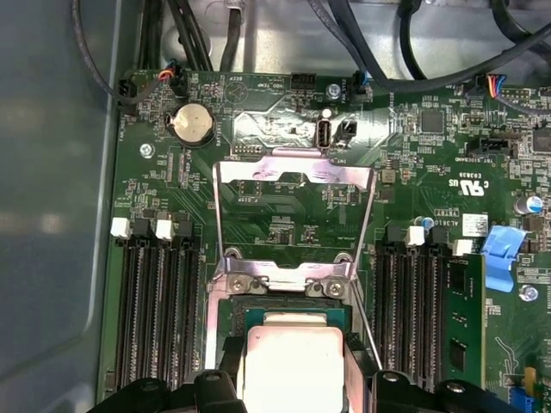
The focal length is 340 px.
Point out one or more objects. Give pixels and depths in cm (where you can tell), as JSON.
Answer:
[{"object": "board", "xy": [413, 146], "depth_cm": 17.5}, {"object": "cpu cover", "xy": [293, 170]}]

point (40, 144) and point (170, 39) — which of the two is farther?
point (170, 39)

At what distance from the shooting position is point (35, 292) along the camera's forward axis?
0.124 metres

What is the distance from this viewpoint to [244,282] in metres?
0.164

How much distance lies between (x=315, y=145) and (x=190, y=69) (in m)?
0.087

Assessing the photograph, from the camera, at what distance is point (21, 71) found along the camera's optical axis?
0.111 meters

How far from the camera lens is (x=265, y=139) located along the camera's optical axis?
0.175 metres

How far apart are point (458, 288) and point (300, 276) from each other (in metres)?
0.072

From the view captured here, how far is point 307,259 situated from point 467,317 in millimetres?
74

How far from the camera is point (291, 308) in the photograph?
0.154 m

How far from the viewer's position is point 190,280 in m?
0.167

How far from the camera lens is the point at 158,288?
0.548ft

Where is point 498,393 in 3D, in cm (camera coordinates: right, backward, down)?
(11.0, -16.5, 9.0)

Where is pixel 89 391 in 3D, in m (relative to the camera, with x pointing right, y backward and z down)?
(-0.089, -0.162, 0.087)

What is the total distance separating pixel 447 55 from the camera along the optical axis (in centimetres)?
19.3

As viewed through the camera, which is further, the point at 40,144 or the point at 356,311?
the point at 356,311

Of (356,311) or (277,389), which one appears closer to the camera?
(277,389)

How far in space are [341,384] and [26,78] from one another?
16.5cm
